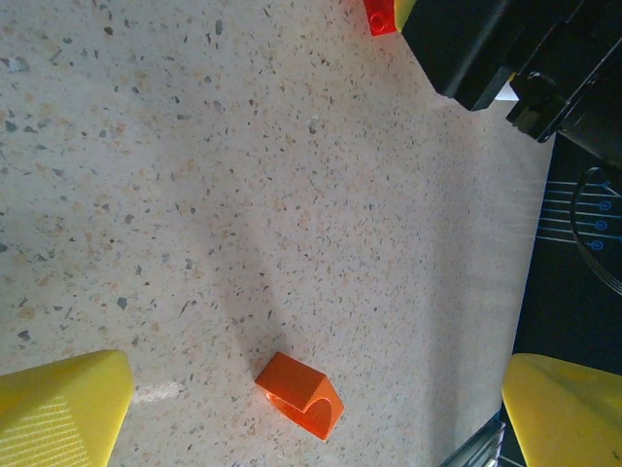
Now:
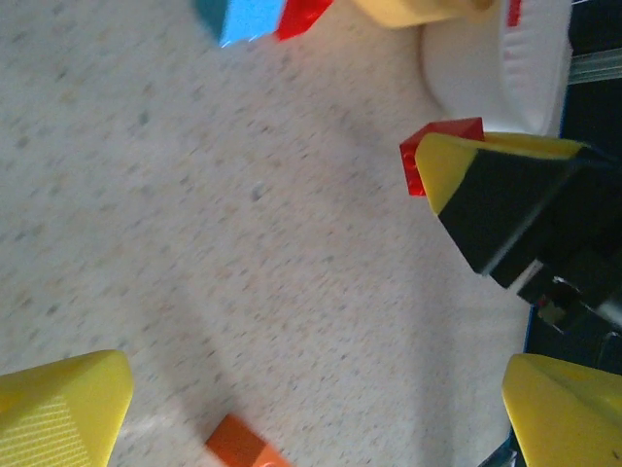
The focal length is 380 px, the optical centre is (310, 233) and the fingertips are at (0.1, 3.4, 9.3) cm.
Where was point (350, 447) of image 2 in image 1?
[375, 400]
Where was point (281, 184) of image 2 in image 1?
[334, 121]
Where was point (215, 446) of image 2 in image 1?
[265, 383]
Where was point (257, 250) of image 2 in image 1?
[310, 186]
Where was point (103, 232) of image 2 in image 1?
[179, 142]
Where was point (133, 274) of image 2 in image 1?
[203, 193]
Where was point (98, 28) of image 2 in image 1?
out of view
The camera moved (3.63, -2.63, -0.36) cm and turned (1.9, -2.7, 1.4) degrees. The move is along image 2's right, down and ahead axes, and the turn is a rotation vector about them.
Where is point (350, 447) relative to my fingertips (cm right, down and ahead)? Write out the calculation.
Match in image 1: (375, 400)
Lens distortion: small
Without the rotation = (375, 400) rotated by (-1.9, 2.7, -1.4) degrees = (399, 415)
Disparity in x = 399 − 350 = 49 px
Pixels from centre = 399 − 310 = 89 px
Depth = (focal length × move right − pixels from centre × move ahead) / disparity = (380 × 3.63 − 89 × (-0.36)) / 49 = (1379.4 − (-32.04)) / 49 = 1411.44 / 49 = 28.8 cm
Right of the camera ≈ 3.0 cm
Down from the camera ≈ 16.4 cm
From the fingertips = (right, down, depth) − fingertips = (3.0, 16.4, 28.8) − (0.1, 3.4, 9.3) = (2.9, 13.0, 19.5) cm
Would closing now pinch that exact spot? no
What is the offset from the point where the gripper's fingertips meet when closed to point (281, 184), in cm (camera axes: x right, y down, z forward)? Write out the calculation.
Match in image 1: (334, 121)
Lens distortion: small
Without the rotation = (334, 121) rotated by (-1.9, 2.7, -1.4) degrees = (349, 133)
Disparity in x = 349 − 281 = 68 px
Pixels from centre = 349 − 310 = 39 px
Depth = (focal length × move right − pixels from centre × move ahead) / disparity = (380 × 3.63 − 39 × (-0.36)) / 68 = (1379.4 − (-14.04)) / 68 = 1393.44 / 68 = 20.5 cm
Right of the camera = (x − centre x) × depth / focal length = (281 − 310) × 20.5 / 380 = -1.6 cm
Down from the camera = (y − centre y) × depth / focal length = (184 − 233) × 20.5 / 380 = -2.6 cm
From the fingertips = (right, down, depth) − fingertips = (-1.6, -2.6, 20.5) − (0.1, 3.4, 9.3) = (-1.7, -6.0, 11.2) cm
Would closing now pinch that exact spot? no
